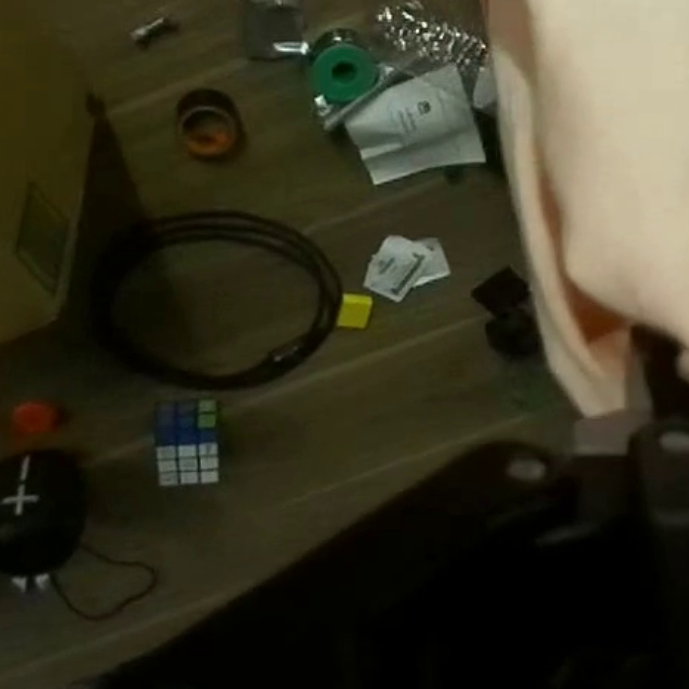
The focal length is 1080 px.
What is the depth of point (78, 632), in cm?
125.2
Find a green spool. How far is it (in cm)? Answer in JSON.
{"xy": [343, 71], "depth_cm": 85.7}
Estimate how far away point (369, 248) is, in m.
0.991
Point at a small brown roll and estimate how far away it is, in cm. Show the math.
Location: (208, 139)
Edges: (199, 87), (220, 161)
Size in pixels = sqrt((220 - 199)**2 + (161 - 87)**2) = 77 px
Physical size ~ 6.3 cm
Depth = focal length * physical size / size in pixels = 1080 * 6.3 / 77 = 88.4 cm
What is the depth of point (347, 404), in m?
1.109
